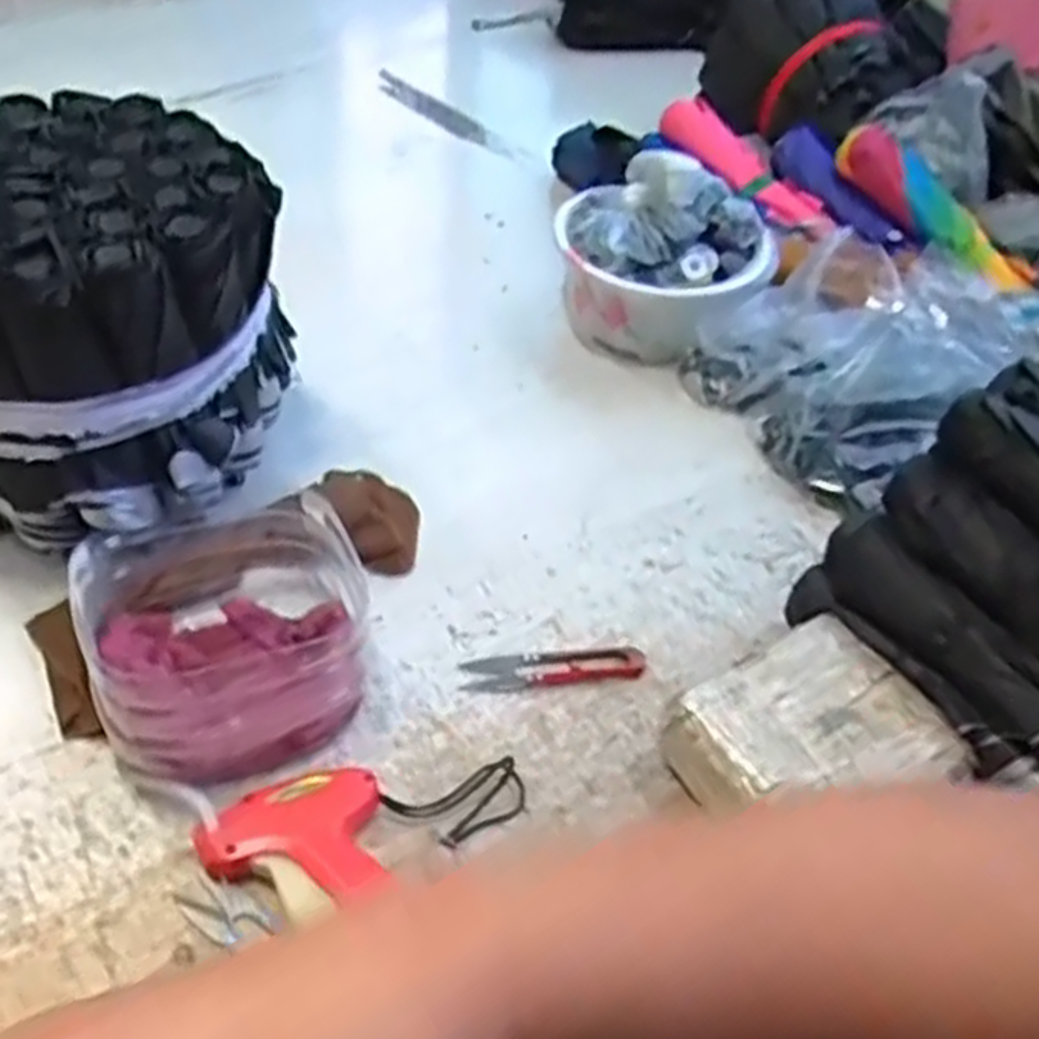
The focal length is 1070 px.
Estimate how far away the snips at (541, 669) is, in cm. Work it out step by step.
Endpoints: (460, 670), (644, 655)
Actual size ~ 11.8 cm
Size in the image = sqrt((644 - 460)**2 + (670 - 655)**2) = 185 px
Distance from the camera = focal length * actual size / size in the image = 1070 * 11.8 / 185 = 68.2 cm
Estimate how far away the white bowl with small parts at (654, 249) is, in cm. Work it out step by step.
Endpoints: (584, 345), (753, 204)
Actual size ~ 19.4 cm
Size in the image = sqrt((753 - 584)**2 + (345 - 204)**2) = 220 px
Distance from the camera = focal length * actual size / size in the image = 1070 * 19.4 / 220 = 94.4 cm
